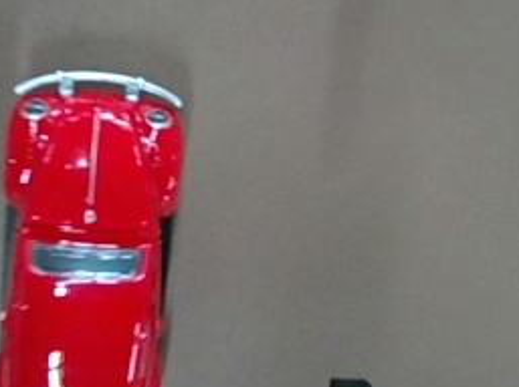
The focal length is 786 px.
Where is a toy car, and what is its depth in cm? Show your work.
Position in the image: (85, 287)
Opposite edges: (9, 276), (164, 287)
Apparent size = sqrt((164 - 9)^2 + (287 - 276)^2) = 155 px
Real size ≈ 3.8 cm
Distance = focal length * real size / apparent size = 786 * 3.8 / 155 = 19.3 cm
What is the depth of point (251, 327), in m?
0.22
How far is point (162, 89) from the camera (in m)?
0.21
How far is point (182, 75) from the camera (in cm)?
20.9
